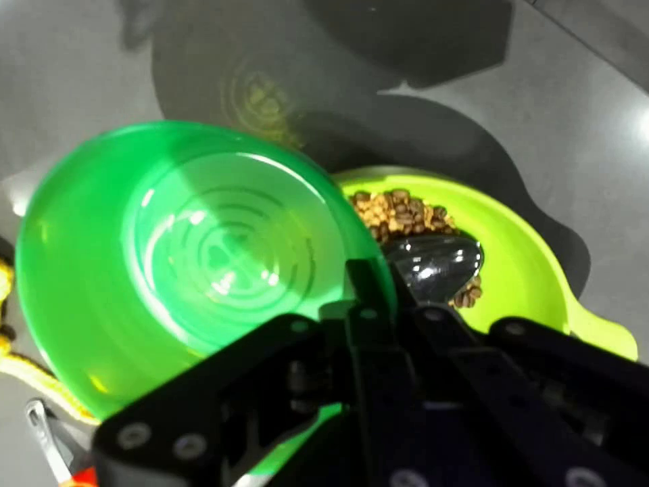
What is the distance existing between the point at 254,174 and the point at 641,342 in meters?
0.322

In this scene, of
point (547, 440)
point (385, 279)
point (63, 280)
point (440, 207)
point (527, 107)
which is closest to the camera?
point (547, 440)

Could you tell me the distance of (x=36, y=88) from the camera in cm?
31.3

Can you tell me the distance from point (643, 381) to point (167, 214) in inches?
6.39

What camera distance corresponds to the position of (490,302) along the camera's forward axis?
0.335 m

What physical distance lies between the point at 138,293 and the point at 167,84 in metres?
0.162

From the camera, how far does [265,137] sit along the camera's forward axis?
321 mm

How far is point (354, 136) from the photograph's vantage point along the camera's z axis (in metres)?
0.320

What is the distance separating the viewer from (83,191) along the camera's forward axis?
17.8 cm

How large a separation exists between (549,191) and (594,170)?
1.10 inches

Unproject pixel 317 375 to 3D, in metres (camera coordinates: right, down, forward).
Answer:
(-0.002, 0.032, 0.121)

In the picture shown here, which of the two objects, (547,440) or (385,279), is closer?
(547,440)

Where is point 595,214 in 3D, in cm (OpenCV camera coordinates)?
(17.4, -1.9, 33.3)

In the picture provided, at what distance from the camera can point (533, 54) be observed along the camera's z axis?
0.301 metres

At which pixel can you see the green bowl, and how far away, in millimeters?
(90,270), 195 millimeters

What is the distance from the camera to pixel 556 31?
0.296 m

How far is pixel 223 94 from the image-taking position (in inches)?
12.28

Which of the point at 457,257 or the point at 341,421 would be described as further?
the point at 457,257
